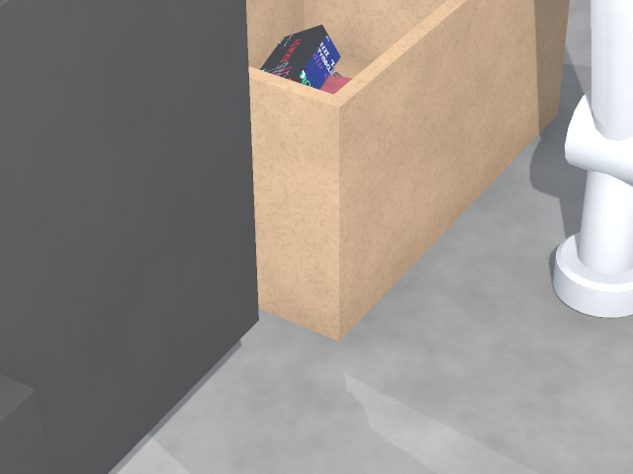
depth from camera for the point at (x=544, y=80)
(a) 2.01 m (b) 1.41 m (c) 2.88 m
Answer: b
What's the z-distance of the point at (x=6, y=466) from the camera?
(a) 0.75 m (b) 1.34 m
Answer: a
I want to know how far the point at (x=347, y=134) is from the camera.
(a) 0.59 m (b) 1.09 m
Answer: b
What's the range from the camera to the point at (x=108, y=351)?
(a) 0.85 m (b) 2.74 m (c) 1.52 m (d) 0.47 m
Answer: a
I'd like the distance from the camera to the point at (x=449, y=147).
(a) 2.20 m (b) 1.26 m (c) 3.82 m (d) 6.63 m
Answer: b
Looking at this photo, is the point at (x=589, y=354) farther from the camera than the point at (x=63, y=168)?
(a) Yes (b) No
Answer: a
